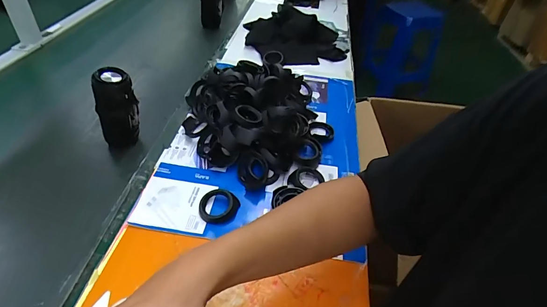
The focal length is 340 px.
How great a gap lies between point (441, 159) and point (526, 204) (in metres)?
0.07

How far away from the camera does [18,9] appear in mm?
936

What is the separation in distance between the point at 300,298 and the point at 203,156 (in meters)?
0.31

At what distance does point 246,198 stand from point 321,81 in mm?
436

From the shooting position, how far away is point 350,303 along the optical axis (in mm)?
452

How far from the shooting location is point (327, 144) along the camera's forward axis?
2.269ft

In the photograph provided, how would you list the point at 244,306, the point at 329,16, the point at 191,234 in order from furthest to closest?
the point at 329,16 > the point at 191,234 > the point at 244,306

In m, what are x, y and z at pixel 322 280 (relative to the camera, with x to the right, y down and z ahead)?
(0.070, 0.180, 0.477)

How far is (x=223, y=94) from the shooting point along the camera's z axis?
71.8 cm

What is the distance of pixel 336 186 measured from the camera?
0.39m

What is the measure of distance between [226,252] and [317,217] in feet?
0.35

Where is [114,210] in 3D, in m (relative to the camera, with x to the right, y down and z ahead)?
(-0.256, 0.092, 0.542)

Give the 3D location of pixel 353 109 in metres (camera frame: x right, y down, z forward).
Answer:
(0.192, -0.106, 0.809)

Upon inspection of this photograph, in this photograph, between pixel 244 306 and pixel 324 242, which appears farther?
pixel 244 306

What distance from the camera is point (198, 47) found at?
1.17 meters

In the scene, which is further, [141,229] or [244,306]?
[141,229]

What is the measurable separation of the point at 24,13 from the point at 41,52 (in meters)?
0.11

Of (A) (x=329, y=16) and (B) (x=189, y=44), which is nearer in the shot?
(B) (x=189, y=44)

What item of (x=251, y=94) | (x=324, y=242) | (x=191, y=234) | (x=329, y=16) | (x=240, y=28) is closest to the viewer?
(x=324, y=242)

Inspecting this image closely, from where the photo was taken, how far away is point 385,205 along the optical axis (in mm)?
364

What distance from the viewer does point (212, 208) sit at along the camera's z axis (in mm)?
553

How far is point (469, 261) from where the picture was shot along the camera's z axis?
310 millimetres

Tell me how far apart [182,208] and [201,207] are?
0.105ft
